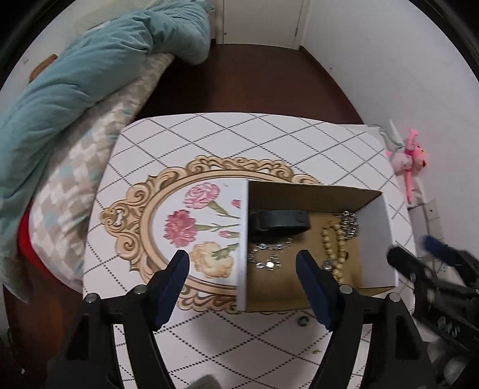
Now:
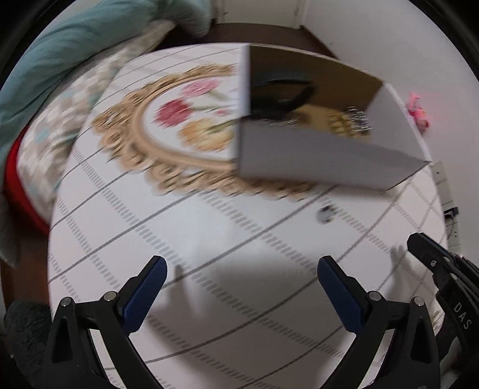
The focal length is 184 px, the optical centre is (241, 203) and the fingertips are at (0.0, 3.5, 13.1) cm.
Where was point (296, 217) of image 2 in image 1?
[281, 325]
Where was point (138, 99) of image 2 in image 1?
[142, 200]
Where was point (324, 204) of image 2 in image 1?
[302, 314]
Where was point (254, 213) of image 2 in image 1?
[250, 324]
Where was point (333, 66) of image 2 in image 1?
[327, 189]
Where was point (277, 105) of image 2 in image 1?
[273, 232]
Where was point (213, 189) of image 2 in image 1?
[219, 310]
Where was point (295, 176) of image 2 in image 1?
[282, 308]
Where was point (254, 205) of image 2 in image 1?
[251, 319]
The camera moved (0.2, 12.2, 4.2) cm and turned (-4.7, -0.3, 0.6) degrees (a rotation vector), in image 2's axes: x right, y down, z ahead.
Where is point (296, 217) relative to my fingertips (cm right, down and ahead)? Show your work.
Match in image 1: (281, 325)
Lens distortion: too large to triangulate
Estimated depth ≈ 15.2 cm
Right of the camera ≈ 4.7 cm
Down from the camera ≈ 1.2 cm
Offset = (right, down, depth) − fingertips = (4.7, 1.2, 15.2) − (0.0, 3.5, 13.1) = (4.7, -2.3, 2.1) cm
Would the fingertips close on that exact spot? no
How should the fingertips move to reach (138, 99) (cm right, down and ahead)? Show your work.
Match in image 1: (142, 200)
Lens distortion: too large to triangulate
Estimated depth ≈ 19.6 cm
Right of the camera ≈ -14.4 cm
Down from the camera ≈ -14.5 cm
Offset = (right, down, depth) − fingertips = (-14.4, -14.5, 19.6) − (0.0, 3.5, 13.1) = (-14.4, -18.0, 6.5) cm
Would the fingertips close on that exact spot? no
